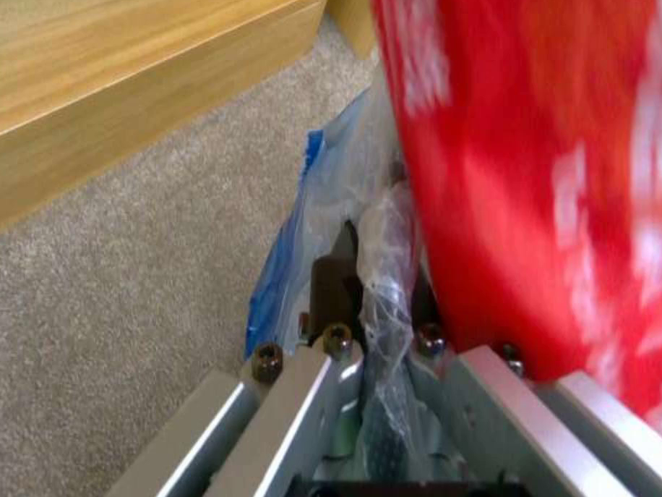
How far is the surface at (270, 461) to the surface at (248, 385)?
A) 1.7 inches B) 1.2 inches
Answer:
B)
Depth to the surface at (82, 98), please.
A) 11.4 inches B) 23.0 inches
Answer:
A)
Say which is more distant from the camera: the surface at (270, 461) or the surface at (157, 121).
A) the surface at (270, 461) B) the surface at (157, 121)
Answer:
B)
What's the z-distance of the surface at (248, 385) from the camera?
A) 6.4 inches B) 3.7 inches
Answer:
B)
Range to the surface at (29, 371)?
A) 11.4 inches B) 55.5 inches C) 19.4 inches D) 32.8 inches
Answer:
A)
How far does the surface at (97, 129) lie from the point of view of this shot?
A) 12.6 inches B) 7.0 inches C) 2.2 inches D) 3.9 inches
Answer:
A)
